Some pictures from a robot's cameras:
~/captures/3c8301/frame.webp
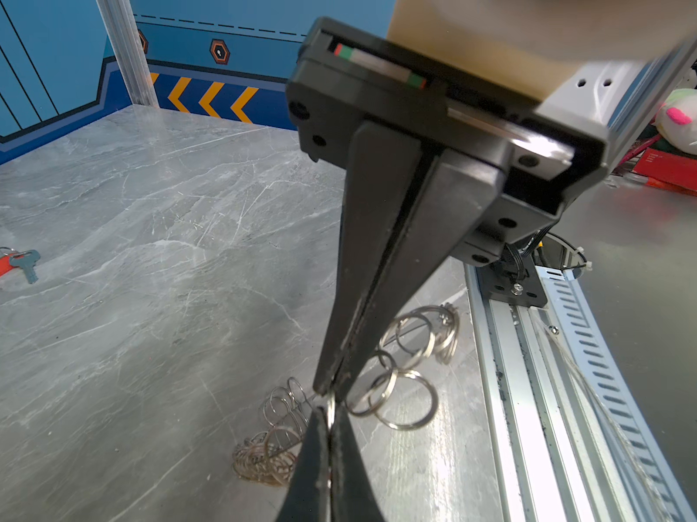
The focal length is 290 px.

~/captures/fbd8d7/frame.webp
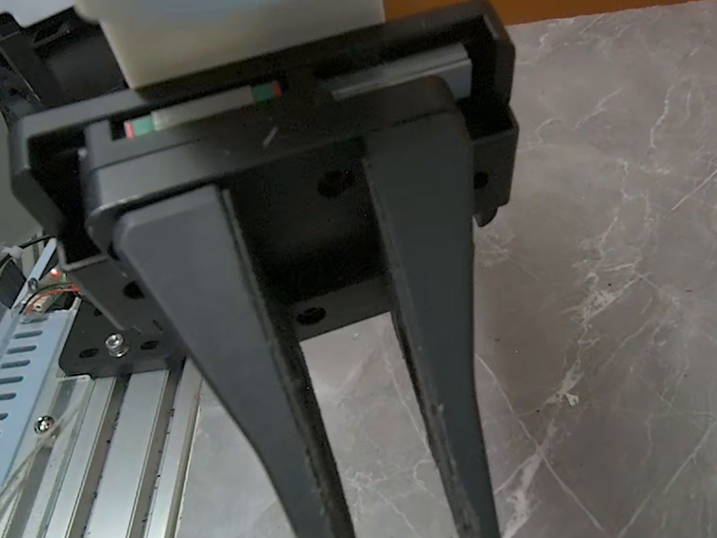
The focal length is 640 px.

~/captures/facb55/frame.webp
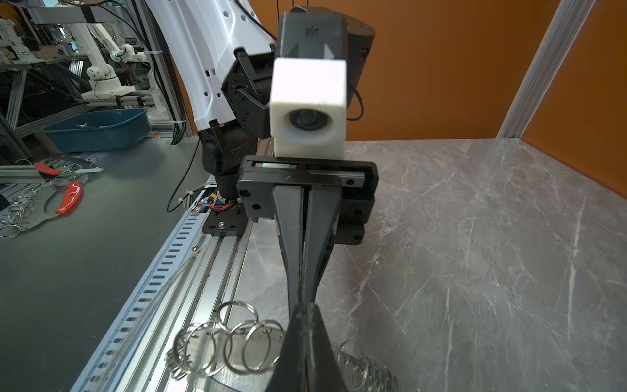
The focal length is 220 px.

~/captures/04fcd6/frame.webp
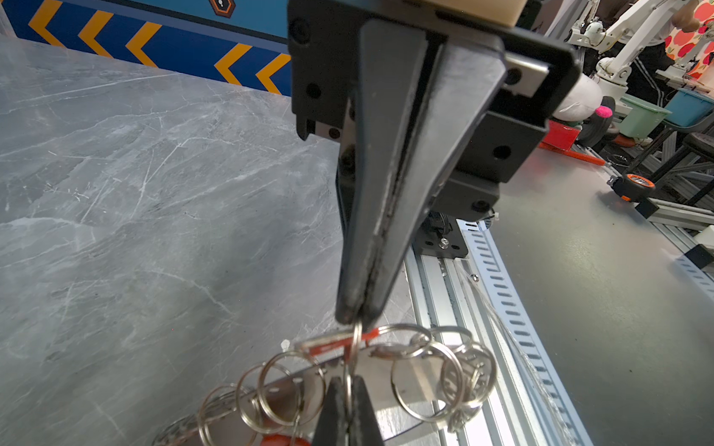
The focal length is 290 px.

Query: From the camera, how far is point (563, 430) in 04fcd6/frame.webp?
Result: I'd say 240 mm.
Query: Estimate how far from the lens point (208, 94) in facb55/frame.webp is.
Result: 313 mm or so.
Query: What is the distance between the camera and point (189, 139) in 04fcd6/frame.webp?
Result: Approximately 389 mm.
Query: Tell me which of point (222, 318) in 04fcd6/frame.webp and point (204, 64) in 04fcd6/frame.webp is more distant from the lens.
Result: point (204, 64) in 04fcd6/frame.webp
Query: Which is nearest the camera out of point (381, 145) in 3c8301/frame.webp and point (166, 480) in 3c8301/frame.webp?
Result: Point (381, 145) in 3c8301/frame.webp, by the look of it.
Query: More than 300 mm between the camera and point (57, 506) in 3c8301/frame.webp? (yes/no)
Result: No
